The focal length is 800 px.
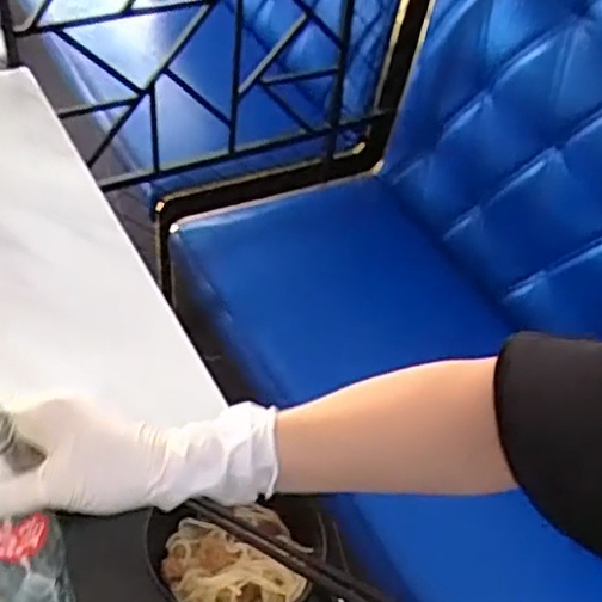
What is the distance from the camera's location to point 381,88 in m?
1.49

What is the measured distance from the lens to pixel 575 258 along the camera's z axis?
122.3cm

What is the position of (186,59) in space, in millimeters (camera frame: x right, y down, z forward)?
(-186, -380, 1331)

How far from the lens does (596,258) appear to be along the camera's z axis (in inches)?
47.40

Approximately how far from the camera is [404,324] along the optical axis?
1370 millimetres

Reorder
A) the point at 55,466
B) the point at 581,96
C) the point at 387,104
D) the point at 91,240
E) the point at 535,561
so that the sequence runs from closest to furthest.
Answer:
the point at 55,466 < the point at 535,561 < the point at 91,240 < the point at 581,96 < the point at 387,104

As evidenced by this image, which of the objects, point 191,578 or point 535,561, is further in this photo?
point 535,561

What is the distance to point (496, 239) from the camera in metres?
1.39

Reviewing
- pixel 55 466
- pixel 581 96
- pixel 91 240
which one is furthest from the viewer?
pixel 581 96

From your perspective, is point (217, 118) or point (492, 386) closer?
point (492, 386)

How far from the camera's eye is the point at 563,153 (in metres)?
1.24

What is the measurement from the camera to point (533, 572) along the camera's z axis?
0.80m

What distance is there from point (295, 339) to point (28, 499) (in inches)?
36.89

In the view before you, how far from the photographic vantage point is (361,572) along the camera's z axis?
0.82 m

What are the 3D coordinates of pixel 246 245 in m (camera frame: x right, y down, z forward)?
(-0.095, -0.091, 1.380)

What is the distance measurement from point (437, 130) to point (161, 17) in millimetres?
487

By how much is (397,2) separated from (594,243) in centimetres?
51.0

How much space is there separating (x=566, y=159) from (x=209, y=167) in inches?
22.10

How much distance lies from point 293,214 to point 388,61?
29.8cm

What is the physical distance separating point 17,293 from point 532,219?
33.68 inches

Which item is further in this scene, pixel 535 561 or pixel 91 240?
pixel 91 240

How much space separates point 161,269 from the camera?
4.721 feet

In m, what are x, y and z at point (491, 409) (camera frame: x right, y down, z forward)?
(0.108, 0.063, 0.459)
